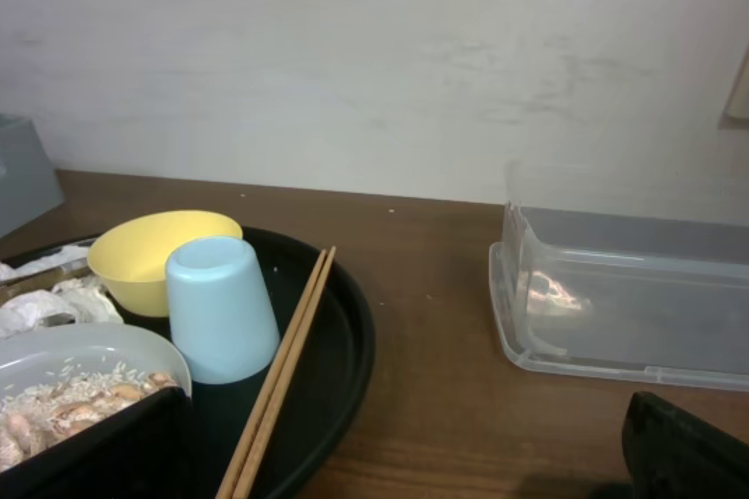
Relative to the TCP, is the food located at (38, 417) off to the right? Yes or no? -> no
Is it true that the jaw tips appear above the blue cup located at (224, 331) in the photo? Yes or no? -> no
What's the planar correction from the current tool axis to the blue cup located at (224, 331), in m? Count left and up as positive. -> (+0.122, -0.107)
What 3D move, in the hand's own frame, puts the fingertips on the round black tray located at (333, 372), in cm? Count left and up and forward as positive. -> (+5.4, -15.1, +19.1)
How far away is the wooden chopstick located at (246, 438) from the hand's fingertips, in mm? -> 213
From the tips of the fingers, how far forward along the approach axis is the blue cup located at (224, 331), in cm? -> 17.8
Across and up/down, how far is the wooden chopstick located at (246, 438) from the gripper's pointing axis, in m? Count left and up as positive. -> (+0.095, -0.145)
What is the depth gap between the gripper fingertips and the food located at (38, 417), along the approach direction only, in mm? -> 131
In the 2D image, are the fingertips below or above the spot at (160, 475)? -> above
